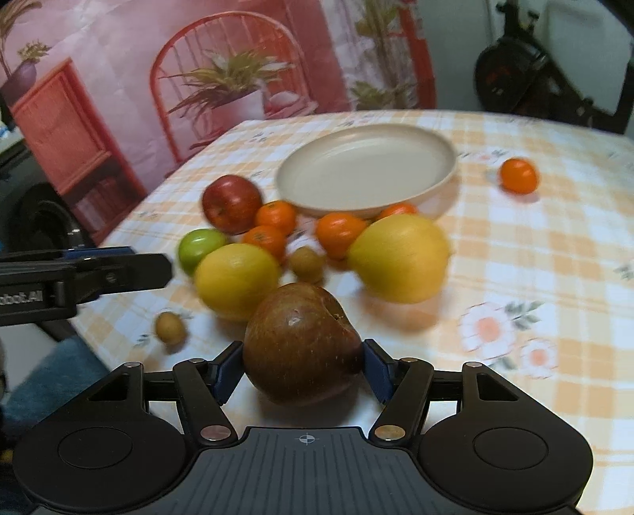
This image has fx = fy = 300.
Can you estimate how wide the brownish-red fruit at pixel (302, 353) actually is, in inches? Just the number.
2.0
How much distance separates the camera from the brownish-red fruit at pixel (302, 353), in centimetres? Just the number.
11.7
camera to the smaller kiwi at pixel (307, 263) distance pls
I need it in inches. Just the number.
8.4
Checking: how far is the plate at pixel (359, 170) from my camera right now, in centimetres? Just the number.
31.1
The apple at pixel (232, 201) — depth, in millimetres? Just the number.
265
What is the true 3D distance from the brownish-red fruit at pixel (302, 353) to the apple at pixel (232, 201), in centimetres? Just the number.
19.1
